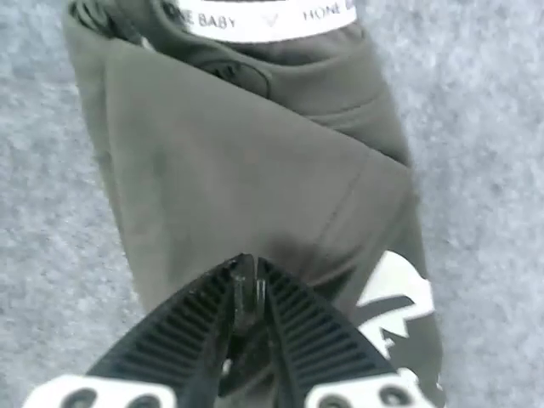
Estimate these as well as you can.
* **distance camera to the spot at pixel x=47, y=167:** 14.0 centimetres
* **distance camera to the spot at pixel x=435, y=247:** 17.0 centimetres
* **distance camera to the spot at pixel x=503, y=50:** 15.0 centimetres
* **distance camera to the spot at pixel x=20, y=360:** 16.0 centimetres
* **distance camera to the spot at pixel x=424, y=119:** 15.3 centimetres
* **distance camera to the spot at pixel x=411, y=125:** 15.3 centimetres
